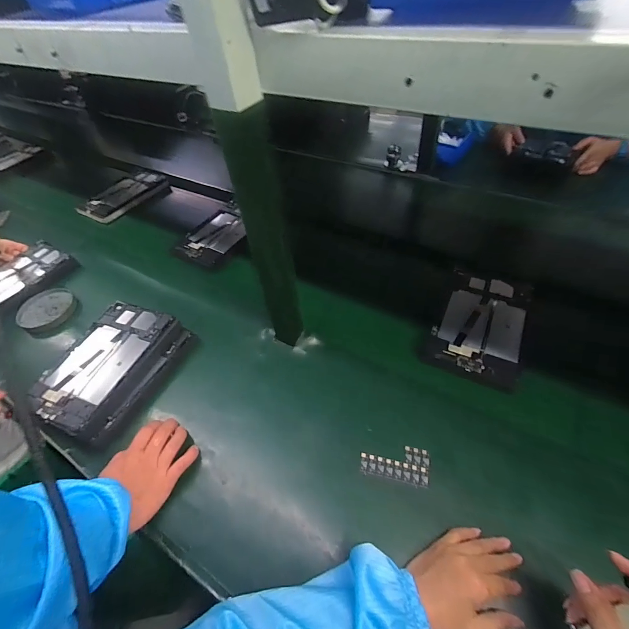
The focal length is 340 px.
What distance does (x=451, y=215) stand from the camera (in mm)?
931

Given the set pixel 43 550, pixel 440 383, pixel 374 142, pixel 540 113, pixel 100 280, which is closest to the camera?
pixel 540 113

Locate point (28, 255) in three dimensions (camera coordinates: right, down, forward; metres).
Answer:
(-0.726, -0.149, 0.862)

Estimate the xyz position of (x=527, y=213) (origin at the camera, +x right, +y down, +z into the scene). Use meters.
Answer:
(0.705, -0.334, 1.124)

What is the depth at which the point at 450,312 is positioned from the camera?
24.91 inches

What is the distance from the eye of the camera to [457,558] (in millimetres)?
368

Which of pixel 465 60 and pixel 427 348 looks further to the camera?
pixel 427 348

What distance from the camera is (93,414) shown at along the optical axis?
0.532 metres

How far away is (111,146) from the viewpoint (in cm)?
174.1

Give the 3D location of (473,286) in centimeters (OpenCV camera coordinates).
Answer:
(30.9, -5.5, 66.1)

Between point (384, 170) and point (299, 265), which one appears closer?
point (384, 170)

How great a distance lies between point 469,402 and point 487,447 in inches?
2.69

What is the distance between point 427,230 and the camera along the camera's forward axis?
0.989 meters

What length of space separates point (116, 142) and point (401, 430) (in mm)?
1956

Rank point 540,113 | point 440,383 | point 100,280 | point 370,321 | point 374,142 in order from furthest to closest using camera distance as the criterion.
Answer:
point 374,142
point 100,280
point 370,321
point 440,383
point 540,113

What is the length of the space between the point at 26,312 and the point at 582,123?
97.0 cm

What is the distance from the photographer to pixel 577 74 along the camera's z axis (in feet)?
0.727

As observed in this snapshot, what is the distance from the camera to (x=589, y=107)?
0.231m

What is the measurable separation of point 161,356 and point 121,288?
0.273m

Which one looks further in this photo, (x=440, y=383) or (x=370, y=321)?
(x=370, y=321)

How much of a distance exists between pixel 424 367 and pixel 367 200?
76.9 cm

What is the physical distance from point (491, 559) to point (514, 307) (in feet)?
1.302

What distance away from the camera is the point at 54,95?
6.150ft
